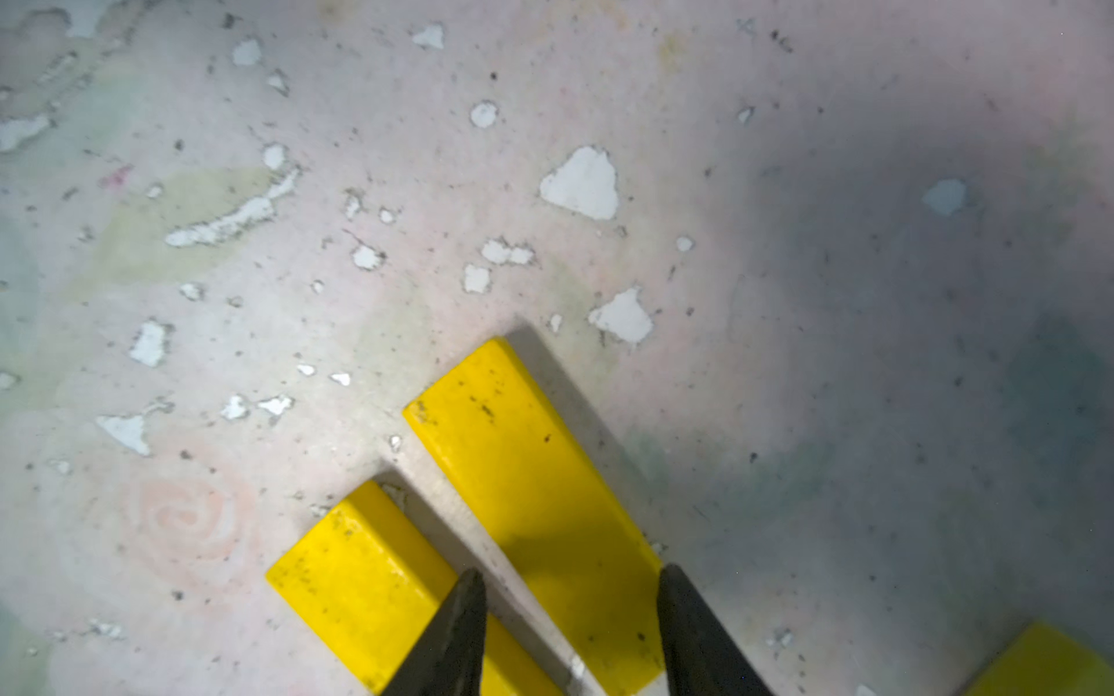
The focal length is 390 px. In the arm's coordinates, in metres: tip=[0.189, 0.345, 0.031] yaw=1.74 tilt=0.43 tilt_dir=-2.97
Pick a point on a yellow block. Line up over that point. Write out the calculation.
Yellow block: at (485, 421)
Spot straight below the gripper: (563, 572)
Gap right in the image ≈ -0.019 m
Gap up in the image ≈ 0.037 m
Image right, in the arm's axes = (cos(yaw), sin(yaw)) = (cos(1.74), sin(1.74)) = (-0.168, 0.986)
Image up, in the arm's axes = (-sin(yaw), cos(yaw)) = (-0.986, -0.168)
Move = gap right × image right + gap up × image up = -0.019 × (-0.168, 0.986) + 0.037 × (-0.986, -0.168) = (-0.033, -0.025) m
Target = tip + move = (0.189, 0.345) + (-0.033, -0.025) = (0.156, 0.320) m
Distance to move = √((-0.033)² + (-0.025)²) = 0.041 m
Lined up to begin with (within 0.02 m)? 0.041 ≥ 0.02, so no
